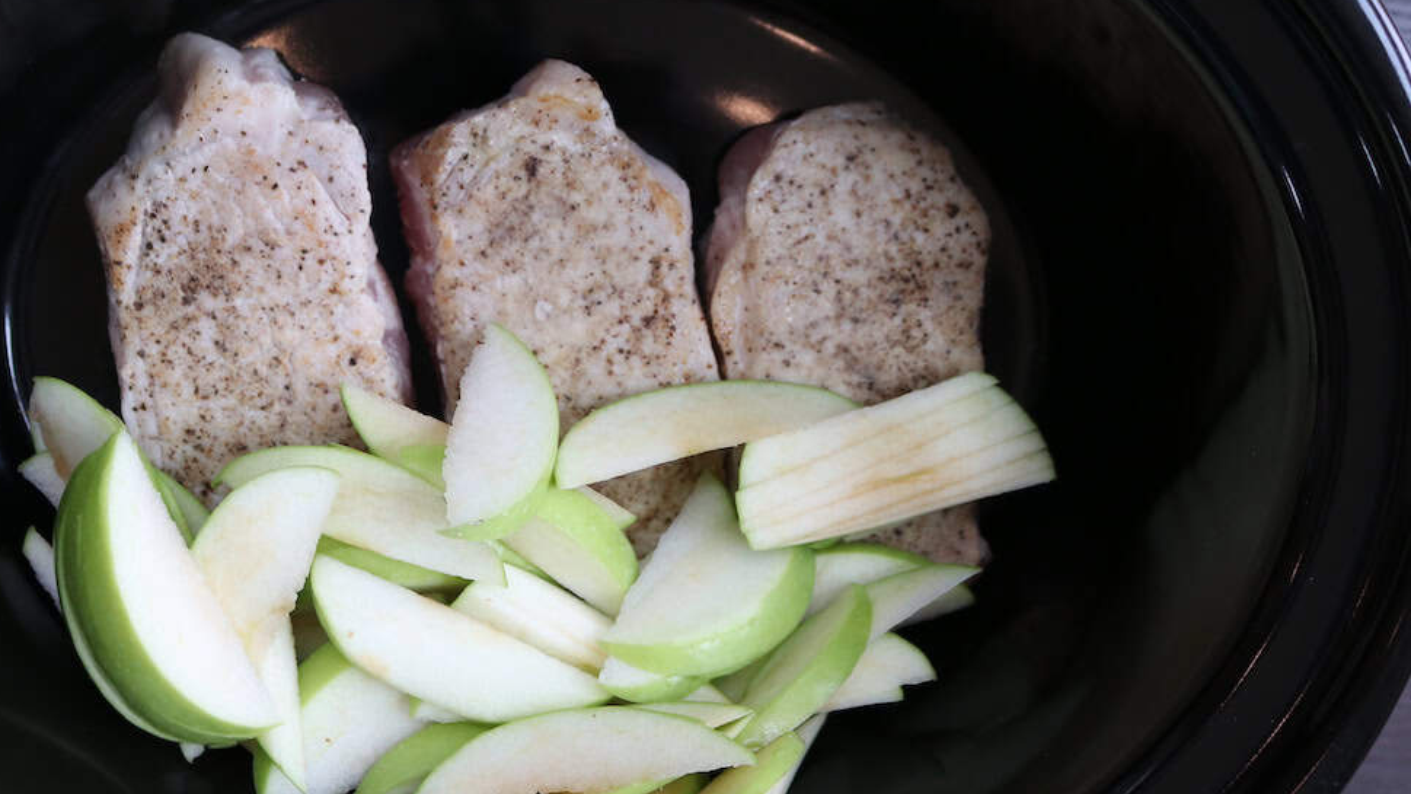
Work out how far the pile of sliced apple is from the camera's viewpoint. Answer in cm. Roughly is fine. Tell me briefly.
The pile of sliced apple sits about 38 cm away.
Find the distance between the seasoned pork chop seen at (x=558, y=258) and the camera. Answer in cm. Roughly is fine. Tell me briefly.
Roughly 40 cm from the viewpoint.
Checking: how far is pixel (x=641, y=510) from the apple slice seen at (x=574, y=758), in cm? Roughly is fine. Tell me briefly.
It's about 6 cm.
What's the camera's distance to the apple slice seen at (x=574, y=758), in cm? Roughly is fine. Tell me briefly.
The apple slice seen at (x=574, y=758) sits about 37 cm away.
